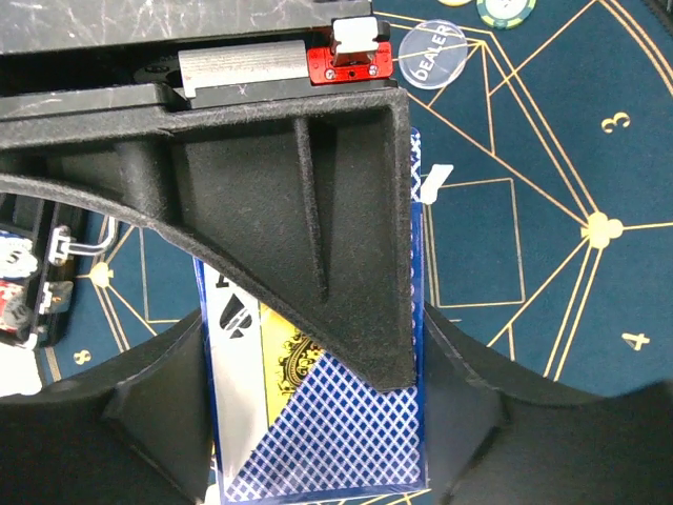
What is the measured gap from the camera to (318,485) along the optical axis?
11.5 cm

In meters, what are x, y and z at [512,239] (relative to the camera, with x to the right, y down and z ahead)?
(0.123, -0.013, 0.293)

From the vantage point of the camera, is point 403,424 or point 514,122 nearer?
point 403,424

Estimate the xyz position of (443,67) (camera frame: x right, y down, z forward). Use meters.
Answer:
(0.077, -0.141, 0.304)

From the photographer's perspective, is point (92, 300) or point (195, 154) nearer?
point (195, 154)

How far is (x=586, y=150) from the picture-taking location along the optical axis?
0.282 m

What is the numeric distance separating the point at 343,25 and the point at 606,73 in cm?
28.0

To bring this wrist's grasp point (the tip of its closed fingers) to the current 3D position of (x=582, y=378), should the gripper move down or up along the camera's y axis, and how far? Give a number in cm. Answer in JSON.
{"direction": "down", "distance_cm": 6.4}

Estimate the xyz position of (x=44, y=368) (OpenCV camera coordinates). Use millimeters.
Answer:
(-284, 107, 391)

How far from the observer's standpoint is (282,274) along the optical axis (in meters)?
0.104

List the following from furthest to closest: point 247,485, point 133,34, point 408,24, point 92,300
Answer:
point 92,300
point 408,24
point 247,485
point 133,34

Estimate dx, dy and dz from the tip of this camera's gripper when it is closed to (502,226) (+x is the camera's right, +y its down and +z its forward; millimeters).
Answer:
(123, -41, 145)

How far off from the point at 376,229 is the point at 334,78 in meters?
0.037

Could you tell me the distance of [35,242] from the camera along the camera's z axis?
34.3cm

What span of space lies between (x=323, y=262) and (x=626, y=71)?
0.292 meters

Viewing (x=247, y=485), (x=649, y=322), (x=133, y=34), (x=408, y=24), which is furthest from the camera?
(x=408, y=24)

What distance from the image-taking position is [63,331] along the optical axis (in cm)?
38.3

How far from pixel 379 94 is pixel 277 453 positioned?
9.6 cm

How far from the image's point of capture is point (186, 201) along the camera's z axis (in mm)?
97

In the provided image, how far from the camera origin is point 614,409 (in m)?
0.034

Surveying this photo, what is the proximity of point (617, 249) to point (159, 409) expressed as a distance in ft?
0.997

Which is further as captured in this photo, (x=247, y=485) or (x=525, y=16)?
(x=525, y=16)

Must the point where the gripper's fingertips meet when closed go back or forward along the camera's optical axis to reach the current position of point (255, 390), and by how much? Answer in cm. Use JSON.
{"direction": "back", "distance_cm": 3.6}

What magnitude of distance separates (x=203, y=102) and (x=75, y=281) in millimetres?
371

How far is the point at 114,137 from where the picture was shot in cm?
8.4

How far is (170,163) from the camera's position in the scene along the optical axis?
0.094 metres

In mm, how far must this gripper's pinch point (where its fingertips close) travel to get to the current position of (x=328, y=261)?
48
